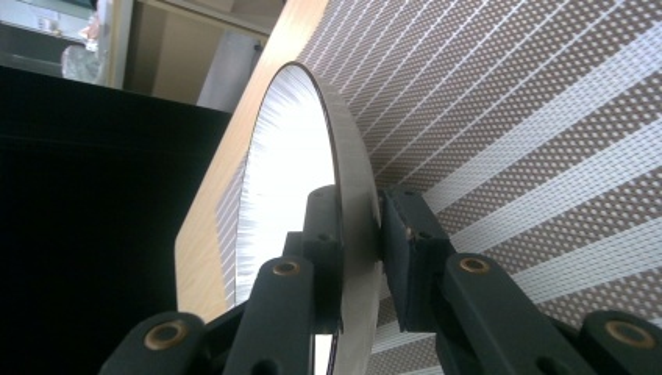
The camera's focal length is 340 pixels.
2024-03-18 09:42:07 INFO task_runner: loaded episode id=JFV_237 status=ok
[request] Estimate the camera's range to the point at column 289, row 157. Roughly is fine. Say it as you would aloud.
[reply] twenty-two centimetres
[request] Pixel column 466, row 228 or pixel column 153, row 191, farther from camera?
[reply] pixel column 153, row 191
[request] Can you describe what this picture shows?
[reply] A dark two-fingered gripper holds the rim of a round, shiny metal object over a woven mat on a light wooden surface.
[request] camera to pixel column 278, row 121 longer than camera to the placemat at column 547, row 157? Reply YES or NO.
[reply] YES
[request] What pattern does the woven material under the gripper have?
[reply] Light and brown stripes
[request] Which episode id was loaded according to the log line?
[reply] JFV_237
[request] Compare the depth of pixel column 423, row 357 and pixel column 634, row 132. Which is farther?
[reply] pixel column 423, row 357
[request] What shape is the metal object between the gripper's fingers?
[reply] Round, with a raised rim
